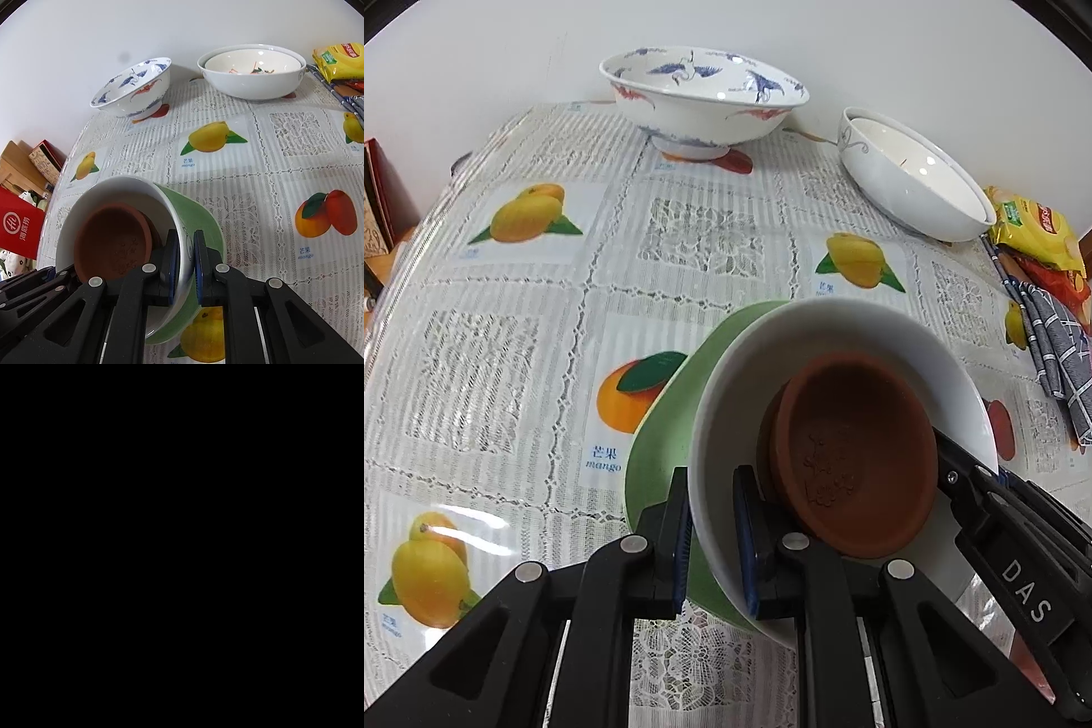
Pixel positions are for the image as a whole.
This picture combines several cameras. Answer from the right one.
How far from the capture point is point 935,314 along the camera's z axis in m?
0.25

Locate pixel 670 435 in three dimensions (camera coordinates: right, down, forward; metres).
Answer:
(-0.021, 0.026, 0.123)

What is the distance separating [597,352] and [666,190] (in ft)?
0.48

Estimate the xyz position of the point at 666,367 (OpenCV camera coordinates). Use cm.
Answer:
(-3.2, 0.1, 17.7)

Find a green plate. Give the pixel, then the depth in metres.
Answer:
[660, 441], 0.121 metres

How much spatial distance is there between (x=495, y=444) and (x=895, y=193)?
0.34 meters

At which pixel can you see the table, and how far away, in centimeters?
[503, 347], 16.0 centimeters

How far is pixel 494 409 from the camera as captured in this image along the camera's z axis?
0.476ft

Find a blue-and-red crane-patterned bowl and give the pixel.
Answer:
(700, 95)

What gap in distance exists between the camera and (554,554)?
0.12m

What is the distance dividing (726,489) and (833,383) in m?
0.05

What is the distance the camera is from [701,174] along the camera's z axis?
258mm

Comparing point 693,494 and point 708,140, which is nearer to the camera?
point 693,494

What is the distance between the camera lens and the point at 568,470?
143mm

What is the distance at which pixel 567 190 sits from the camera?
219 millimetres

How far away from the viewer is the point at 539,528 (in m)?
0.13

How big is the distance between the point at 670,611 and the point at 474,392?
154 mm

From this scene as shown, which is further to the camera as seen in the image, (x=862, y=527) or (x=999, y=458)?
(x=999, y=458)

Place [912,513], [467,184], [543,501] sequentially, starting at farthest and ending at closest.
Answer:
[467,184], [543,501], [912,513]

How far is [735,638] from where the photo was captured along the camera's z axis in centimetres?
12.6
